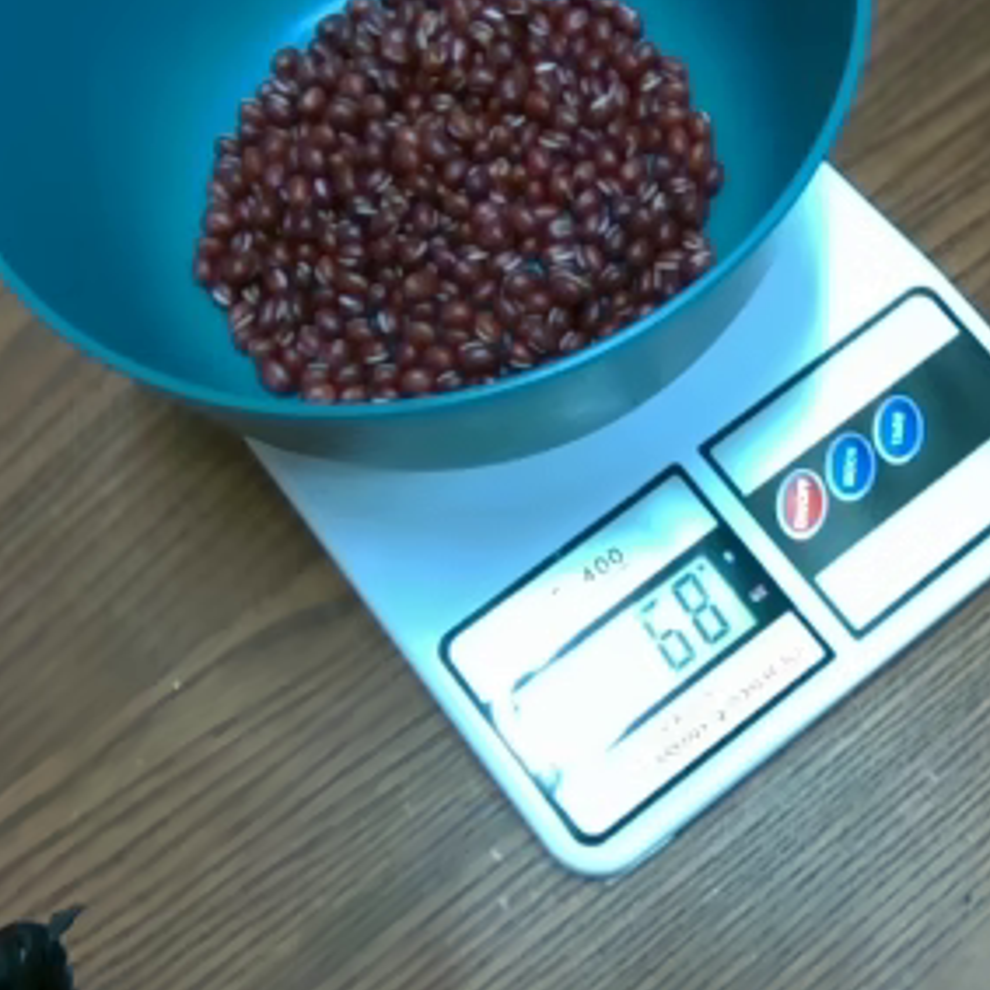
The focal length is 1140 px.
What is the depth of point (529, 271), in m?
0.25
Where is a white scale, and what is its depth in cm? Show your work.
Position in the image: (645, 589)
Edges: (420, 674), (946, 280)
Span in pixels = √((946 - 420)² + (674 - 280)²) = 657 px
Actual span ≈ 15.2 cm
Depth = focal length · actual span / span in pixels = 1140 · 15.2 / 657 = 26.4 cm
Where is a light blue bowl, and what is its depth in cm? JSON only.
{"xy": [99, 50], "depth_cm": 23.5}
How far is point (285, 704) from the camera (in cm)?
26.6
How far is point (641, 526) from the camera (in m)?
0.25
